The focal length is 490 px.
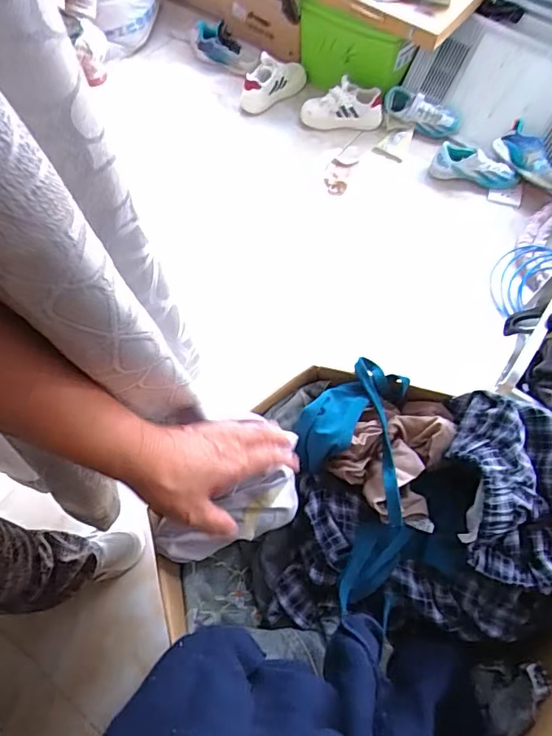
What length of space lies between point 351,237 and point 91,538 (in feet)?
4.09

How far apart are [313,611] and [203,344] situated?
1692 millimetres

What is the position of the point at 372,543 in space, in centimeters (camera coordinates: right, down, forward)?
(10.1, 18.4, 51.3)

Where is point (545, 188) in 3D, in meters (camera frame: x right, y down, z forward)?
(0.782, -0.520, 1.419)

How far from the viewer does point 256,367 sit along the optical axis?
84.69 inches

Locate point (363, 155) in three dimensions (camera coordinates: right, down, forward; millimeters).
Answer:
(264, -639, 1475)

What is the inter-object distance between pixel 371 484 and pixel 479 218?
4.189ft

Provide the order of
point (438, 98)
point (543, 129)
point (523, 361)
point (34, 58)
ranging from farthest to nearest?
1. point (438, 98)
2. point (543, 129)
3. point (523, 361)
4. point (34, 58)

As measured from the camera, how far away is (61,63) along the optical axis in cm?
17.8

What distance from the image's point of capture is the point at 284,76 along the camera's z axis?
5.071 ft

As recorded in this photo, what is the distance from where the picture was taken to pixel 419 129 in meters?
1.55

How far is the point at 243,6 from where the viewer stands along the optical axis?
159.1 centimetres

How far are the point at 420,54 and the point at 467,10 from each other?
155mm

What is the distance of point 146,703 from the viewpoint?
303mm

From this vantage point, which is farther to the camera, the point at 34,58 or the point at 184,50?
the point at 184,50

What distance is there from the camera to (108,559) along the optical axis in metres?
0.94

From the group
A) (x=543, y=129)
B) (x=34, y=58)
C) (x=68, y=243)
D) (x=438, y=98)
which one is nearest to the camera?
(x=34, y=58)

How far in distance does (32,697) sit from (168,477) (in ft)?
2.89

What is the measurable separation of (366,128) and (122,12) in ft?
2.92

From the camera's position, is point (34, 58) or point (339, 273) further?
point (339, 273)

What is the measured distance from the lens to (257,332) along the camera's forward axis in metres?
2.08

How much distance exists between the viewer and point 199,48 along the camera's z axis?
1.63 m

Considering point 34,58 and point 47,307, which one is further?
point 47,307
